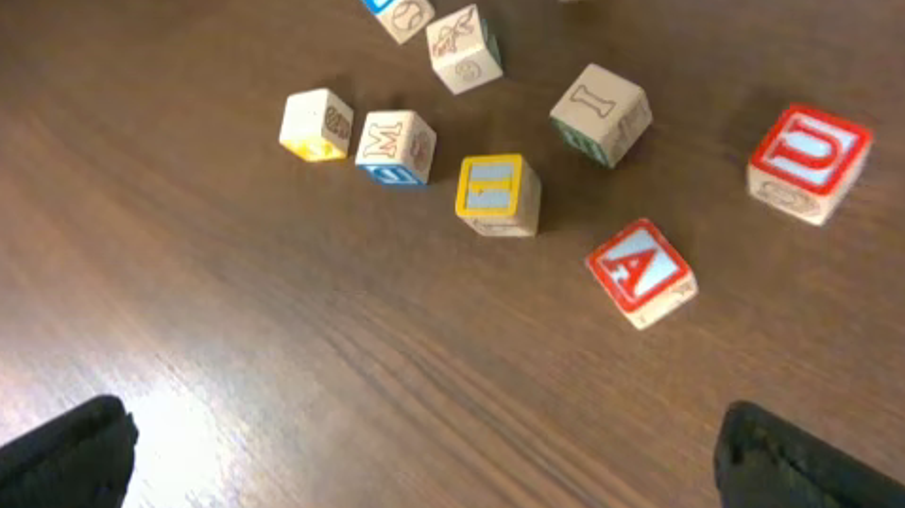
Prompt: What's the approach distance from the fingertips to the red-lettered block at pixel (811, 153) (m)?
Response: 0.142

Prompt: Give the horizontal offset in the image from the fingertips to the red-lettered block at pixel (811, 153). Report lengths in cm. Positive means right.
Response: +14.3

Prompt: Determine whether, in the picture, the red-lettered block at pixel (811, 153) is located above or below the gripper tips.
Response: above

